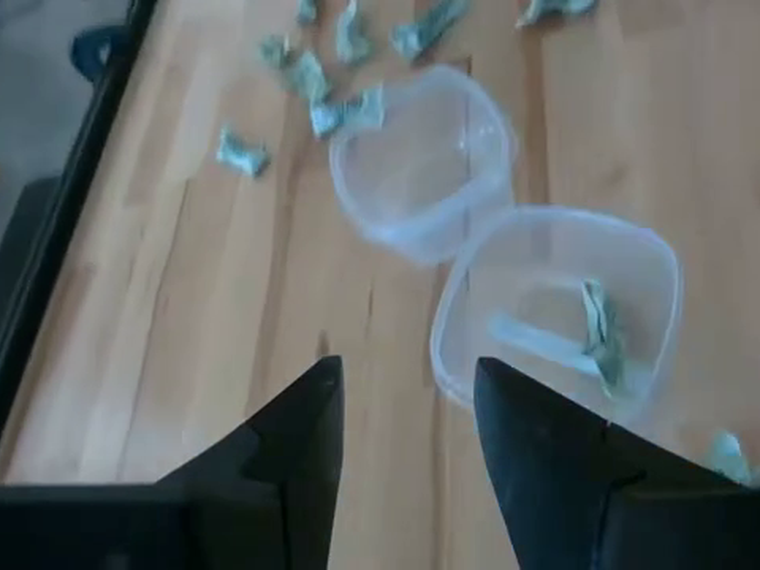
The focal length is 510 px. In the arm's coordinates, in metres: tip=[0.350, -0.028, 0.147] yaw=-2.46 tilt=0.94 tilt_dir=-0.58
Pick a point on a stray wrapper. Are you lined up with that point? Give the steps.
Stray wrapper: pixel (244, 157)
Where the gripper would land if lowered vertically: (513, 485)
Offset right in the picture ~ -0.158 m
Offset up in the picture ~ 0.236 m
Picture right, in the arm's axes = (cos(yaw), sin(yaw)) = (cos(-2.46), sin(-2.46)) = (-0.777, -0.630)
Picture up, in the arm's axes = (-sin(yaw), cos(yaw)) = (0.630, -0.777)
Move = offset right * picture right + offset up * picture up = -0.158 * (-0.777, -0.630) + 0.236 * (0.630, -0.777) = (0.271, -0.084) m
New position = tip + move = (0.350, -0.028) + (0.271, -0.084) = (0.621, -0.112) m
Length of the move = sqrt(0.271**2 + (-0.084)**2) = 0.284 m
Lined up (within 0.02 m)? 0.284 >= 0.02, so no
